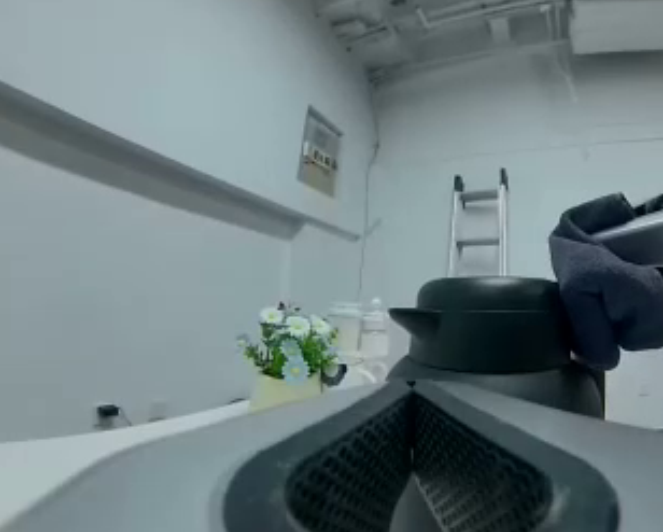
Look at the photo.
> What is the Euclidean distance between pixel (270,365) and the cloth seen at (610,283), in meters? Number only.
0.48
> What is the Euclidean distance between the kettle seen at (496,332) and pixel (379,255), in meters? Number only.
2.54
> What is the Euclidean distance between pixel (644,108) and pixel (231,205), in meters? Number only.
3.03
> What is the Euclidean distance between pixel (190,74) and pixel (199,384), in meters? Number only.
1.54
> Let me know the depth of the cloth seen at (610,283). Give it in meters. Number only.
0.12
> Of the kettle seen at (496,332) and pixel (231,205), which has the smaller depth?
kettle seen at (496,332)
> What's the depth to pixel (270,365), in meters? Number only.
0.51
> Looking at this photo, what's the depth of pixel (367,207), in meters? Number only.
2.80
